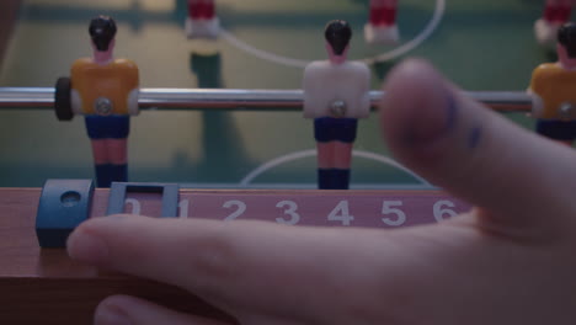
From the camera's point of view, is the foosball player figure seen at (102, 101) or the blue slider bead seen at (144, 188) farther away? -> the foosball player figure
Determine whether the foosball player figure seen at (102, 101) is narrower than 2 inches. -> yep
